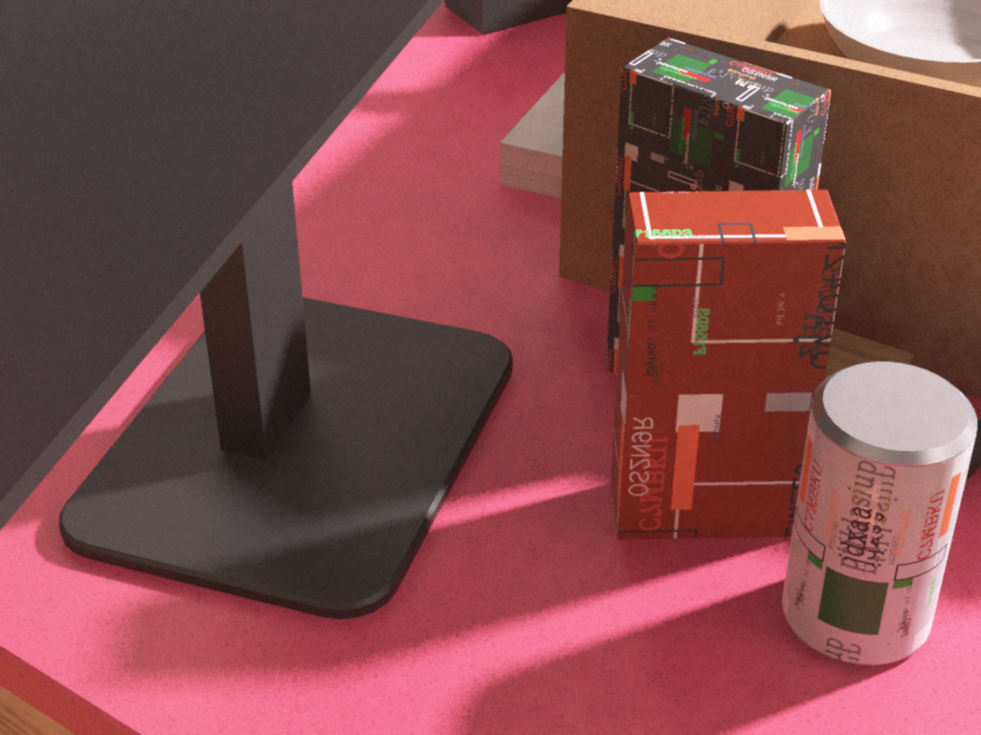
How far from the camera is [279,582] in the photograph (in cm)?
73.8

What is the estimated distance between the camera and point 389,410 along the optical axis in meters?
0.84

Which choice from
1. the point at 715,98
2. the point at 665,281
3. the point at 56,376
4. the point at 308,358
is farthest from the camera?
the point at 308,358

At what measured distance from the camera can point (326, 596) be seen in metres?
0.73

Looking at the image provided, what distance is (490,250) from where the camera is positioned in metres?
0.97

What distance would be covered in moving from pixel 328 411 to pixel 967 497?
0.32 meters

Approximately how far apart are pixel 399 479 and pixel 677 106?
223mm

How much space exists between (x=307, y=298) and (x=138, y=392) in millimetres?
112

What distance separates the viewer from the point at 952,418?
65.4 cm

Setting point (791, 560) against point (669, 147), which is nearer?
point (791, 560)

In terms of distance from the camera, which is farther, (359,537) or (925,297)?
(925,297)

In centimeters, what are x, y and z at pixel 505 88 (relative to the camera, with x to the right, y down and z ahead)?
(1.0, -19.5, 113.8)

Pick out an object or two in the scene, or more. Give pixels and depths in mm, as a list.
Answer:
- can (876,510): 653 mm
- box (719,358): 710 mm

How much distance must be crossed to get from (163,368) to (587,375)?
0.751ft

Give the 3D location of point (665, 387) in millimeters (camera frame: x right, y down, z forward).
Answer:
(77, 9, 719)

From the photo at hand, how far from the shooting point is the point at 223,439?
0.81m

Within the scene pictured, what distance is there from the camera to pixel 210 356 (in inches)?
30.57

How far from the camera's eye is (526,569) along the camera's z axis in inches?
29.87
